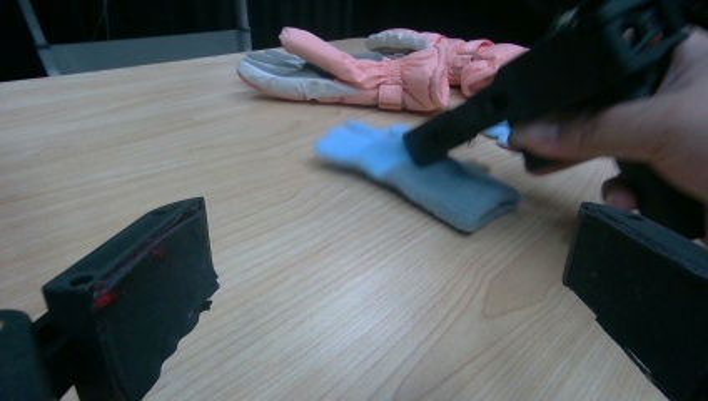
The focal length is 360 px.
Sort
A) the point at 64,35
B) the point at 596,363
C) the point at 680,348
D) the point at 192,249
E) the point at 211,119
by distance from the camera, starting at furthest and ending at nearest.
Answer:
the point at 64,35 > the point at 211,119 > the point at 596,363 > the point at 192,249 > the point at 680,348

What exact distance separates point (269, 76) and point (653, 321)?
340 millimetres

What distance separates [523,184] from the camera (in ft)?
0.834

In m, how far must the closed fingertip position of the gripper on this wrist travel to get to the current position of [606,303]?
0.060

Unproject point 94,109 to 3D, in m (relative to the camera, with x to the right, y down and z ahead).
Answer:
(-0.232, -0.082, 0.321)

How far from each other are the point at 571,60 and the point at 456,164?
0.101 meters

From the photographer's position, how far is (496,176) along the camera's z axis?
262 mm

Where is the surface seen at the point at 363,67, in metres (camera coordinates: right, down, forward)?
(0.009, -0.126, 0.342)

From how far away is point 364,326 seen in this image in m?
0.152

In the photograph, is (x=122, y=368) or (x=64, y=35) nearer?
(x=122, y=368)

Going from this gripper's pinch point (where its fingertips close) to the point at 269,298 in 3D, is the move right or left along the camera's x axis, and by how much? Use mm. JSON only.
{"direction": "left", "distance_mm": 47}

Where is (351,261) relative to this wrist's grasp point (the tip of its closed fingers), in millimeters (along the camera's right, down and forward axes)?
(-11, 23, 70)

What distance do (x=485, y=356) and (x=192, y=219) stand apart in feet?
0.401

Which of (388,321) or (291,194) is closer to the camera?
(388,321)

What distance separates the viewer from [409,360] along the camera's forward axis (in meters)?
0.140

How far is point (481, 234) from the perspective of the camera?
0.206 meters

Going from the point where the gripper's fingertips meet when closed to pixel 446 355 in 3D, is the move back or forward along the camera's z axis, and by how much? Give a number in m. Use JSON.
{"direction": "forward", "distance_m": 0.030}

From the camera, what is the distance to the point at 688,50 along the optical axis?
0.479 ft

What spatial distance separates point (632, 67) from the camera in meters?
0.137

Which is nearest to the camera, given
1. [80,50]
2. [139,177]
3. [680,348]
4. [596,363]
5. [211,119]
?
[680,348]

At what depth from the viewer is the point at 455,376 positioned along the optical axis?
0.136 meters

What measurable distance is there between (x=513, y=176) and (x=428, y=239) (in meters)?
0.106

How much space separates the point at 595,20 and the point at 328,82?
0.239 m

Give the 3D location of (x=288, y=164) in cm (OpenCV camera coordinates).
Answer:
(-4.7, -2.6, 25.9)

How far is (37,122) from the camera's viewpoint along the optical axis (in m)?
0.294

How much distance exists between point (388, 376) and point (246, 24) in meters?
1.620

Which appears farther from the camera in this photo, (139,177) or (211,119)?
(211,119)
